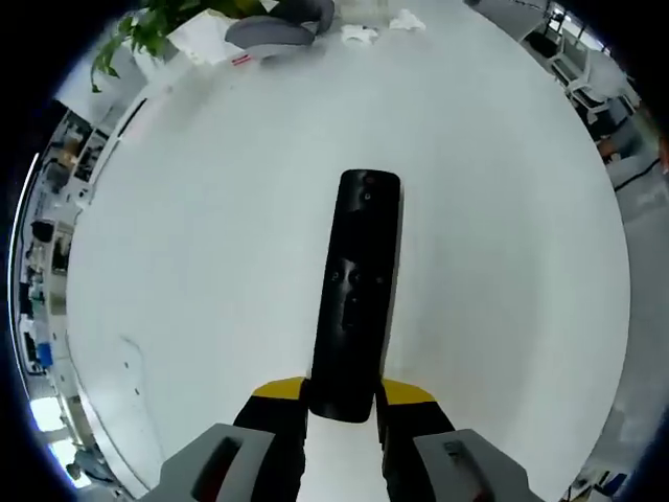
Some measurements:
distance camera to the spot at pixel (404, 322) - 12.2 cm
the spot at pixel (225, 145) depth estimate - 15.6 cm
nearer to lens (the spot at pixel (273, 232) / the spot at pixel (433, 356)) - the spot at pixel (433, 356)
